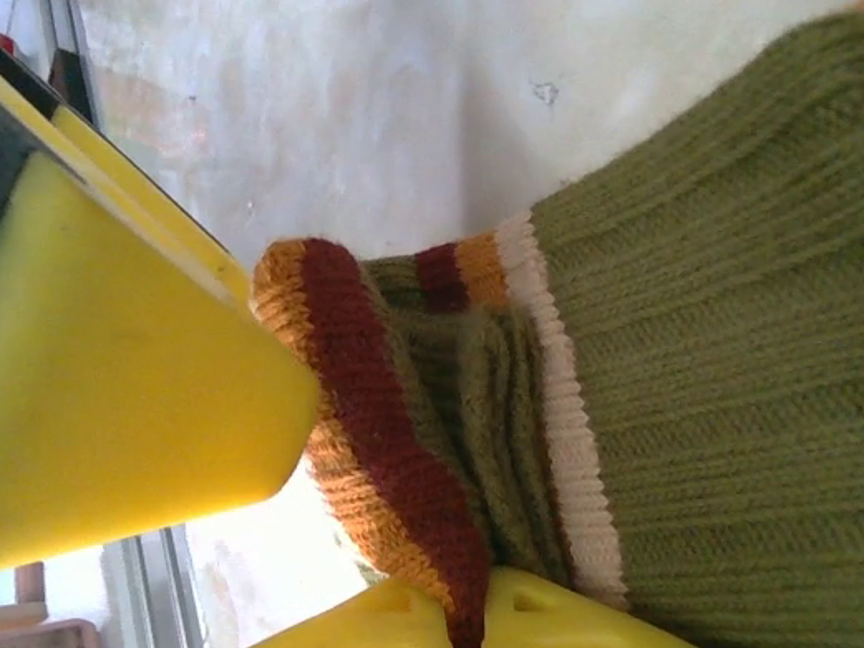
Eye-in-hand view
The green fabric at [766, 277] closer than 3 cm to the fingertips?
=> no
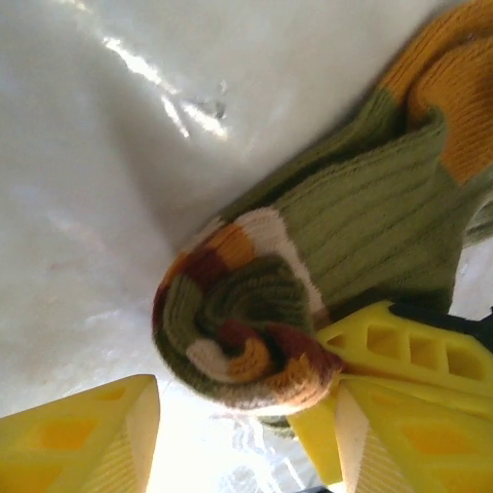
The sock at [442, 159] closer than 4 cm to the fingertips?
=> no
